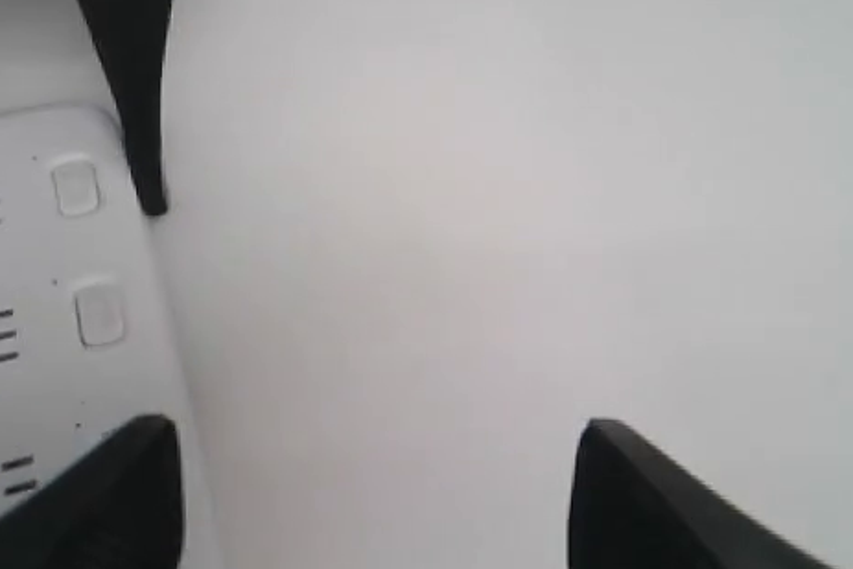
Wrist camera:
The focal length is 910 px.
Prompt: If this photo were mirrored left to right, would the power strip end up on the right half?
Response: Yes

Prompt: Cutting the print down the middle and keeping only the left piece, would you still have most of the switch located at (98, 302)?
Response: Yes

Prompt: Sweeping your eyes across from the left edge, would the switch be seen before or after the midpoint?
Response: Before

